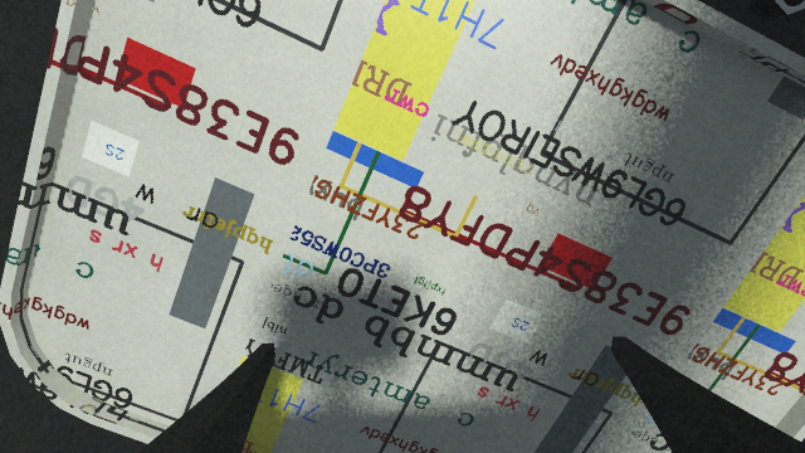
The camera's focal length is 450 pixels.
Query: What is the lateral distance, with direction, from the gripper tips to the spot at (x=89, y=306)? Answer in centimeters.
Result: Left by 12.1 cm.
Query: What is the lateral distance, with direction, from the gripper tips to the tray at (x=411, y=219)? Answer in centimeters.
Result: Left by 0.9 cm.
Query: What is the lateral distance, with direction, from the gripper tips to the spot at (x=595, y=257)? Answer in centimeters.
Result: Right by 5.3 cm.
Query: What is the lateral distance, with direction, from the gripper tips to the spot at (x=498, y=300)? Answer in centimeters.
Result: Right by 2.2 cm.
Query: How far in front of the tool tip does the tray at (x=411, y=219) sit along the gripper's axis, ignoring sideways offset? Answer in centimeters.
Result: 2.8 cm.
Query: How far should the end effector advance along its axis to be level with the spot at (x=498, y=300)? Answer in centimeters.
Result: 2.8 cm.
Query: please estimate depth for the spot at (x=89, y=306)
Answer in centimeters.
Result: 15.7 cm.
